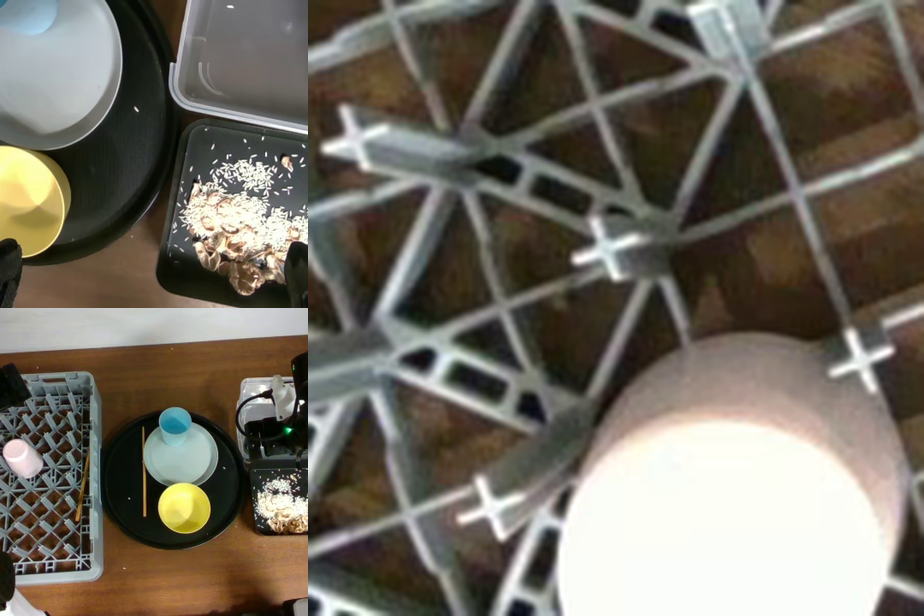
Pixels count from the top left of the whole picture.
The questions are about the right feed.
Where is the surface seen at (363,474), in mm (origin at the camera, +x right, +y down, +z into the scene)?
(-59, 40, 358)

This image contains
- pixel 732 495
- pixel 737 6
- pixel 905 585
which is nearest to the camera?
pixel 732 495

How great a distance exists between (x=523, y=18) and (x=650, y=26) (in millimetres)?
31

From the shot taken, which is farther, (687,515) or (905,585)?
(905,585)

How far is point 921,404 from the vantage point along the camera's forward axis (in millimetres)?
339

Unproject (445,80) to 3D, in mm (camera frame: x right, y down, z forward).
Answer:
(-41, -57, 351)

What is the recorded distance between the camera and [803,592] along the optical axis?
9.61 inches

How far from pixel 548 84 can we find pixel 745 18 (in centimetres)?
6.1

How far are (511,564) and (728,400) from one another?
0.376 ft

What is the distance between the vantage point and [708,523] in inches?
9.69

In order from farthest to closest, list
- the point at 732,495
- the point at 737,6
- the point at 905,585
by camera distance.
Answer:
the point at 905,585 → the point at 737,6 → the point at 732,495

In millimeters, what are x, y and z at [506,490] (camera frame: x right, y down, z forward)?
(-22, 40, 318)

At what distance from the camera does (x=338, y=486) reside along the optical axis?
36.0 cm

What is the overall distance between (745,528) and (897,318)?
0.347ft

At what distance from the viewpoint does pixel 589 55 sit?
342 mm

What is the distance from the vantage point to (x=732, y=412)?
24.8 cm

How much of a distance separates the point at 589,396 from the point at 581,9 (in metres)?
0.096

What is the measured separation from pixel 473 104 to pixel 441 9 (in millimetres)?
25

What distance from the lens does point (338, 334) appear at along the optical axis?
345 mm

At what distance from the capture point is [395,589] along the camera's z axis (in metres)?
0.359

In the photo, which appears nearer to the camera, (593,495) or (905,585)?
(593,495)

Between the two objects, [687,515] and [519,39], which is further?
[519,39]

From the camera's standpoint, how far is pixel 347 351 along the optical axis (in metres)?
0.337
